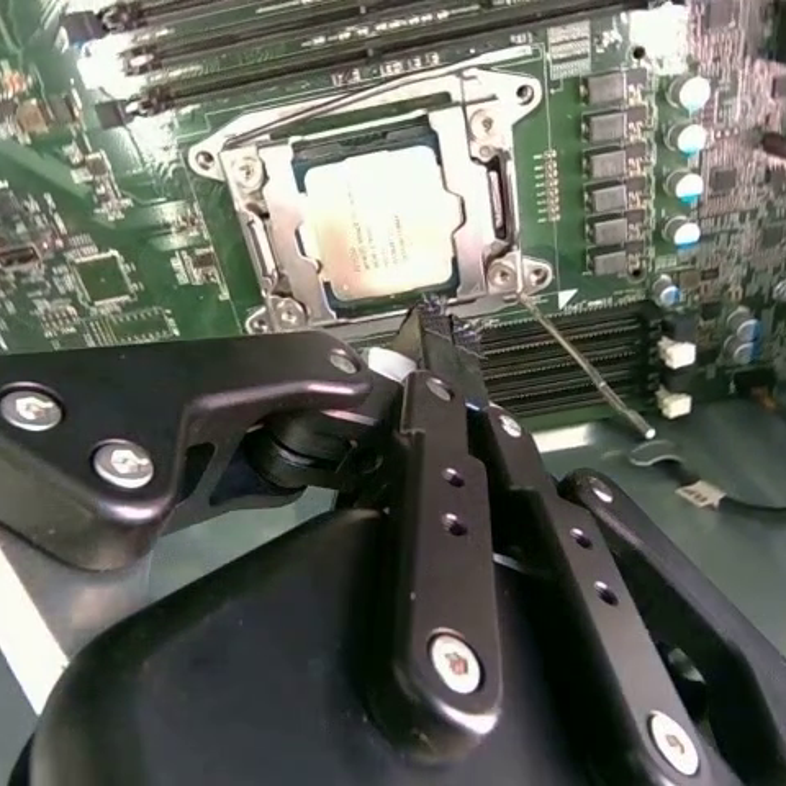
Operator: Does the cpu stretch wider than 100 millimetres?
Robot: No.
Operator: Where along the depth axis is the cpu, counting from the camera, in millimeters?
Robot: 195 millimetres.
